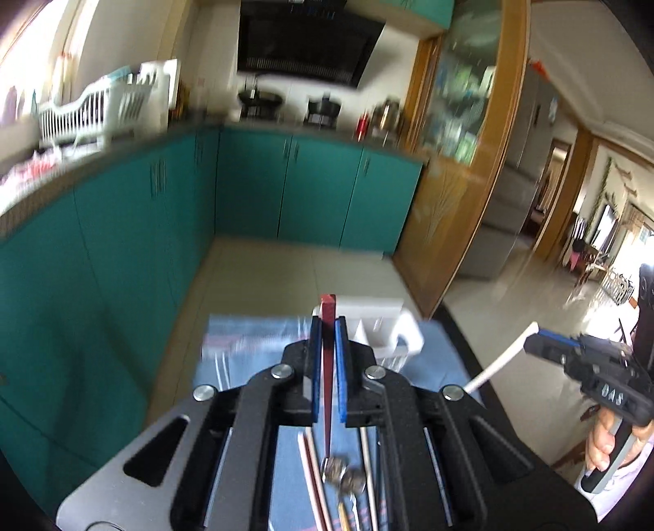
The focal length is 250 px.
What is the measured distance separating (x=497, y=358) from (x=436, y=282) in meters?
0.644

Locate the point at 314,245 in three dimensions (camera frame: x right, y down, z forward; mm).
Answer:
(-84, -98, 1717)

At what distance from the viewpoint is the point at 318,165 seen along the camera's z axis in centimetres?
141.4

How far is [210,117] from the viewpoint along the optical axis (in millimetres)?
1520

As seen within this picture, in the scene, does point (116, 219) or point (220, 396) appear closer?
point (220, 396)

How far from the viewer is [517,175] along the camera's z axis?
139.6 centimetres

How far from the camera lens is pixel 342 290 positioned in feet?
4.730

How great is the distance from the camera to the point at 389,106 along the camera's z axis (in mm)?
1566

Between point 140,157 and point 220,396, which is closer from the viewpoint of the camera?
point 220,396

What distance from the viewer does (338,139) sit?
1.339 metres

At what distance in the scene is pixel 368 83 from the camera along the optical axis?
5.214 feet

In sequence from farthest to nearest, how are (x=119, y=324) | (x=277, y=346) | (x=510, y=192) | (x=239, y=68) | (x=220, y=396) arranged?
1. (x=510, y=192)
2. (x=239, y=68)
3. (x=119, y=324)
4. (x=277, y=346)
5. (x=220, y=396)

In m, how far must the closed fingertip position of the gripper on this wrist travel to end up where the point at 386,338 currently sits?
0.283

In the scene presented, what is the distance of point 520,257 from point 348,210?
108.56 inches

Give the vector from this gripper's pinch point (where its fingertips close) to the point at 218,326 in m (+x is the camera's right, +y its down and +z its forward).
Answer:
(-0.211, 0.095, 0.315)

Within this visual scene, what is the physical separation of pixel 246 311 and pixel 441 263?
1053 millimetres

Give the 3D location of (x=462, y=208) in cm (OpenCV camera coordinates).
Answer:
(69.8, -26.5, 115.3)

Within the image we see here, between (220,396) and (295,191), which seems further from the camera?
(295,191)

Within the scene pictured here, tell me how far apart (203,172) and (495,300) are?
2213 mm

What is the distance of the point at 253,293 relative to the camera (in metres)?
1.253

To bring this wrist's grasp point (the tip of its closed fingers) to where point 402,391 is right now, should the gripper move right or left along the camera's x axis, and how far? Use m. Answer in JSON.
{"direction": "right", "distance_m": 0.022}

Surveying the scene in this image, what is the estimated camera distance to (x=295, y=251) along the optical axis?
1.666m

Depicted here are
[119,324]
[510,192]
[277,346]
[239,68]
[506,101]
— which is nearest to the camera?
[277,346]

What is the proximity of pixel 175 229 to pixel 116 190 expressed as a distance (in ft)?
1.497

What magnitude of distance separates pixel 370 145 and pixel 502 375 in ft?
5.198

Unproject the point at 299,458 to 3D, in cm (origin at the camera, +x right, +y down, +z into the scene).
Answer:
(-4.0, 28.4, 27.4)

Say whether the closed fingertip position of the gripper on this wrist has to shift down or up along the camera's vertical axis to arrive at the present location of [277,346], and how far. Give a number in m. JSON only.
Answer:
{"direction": "down", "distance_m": 0.125}
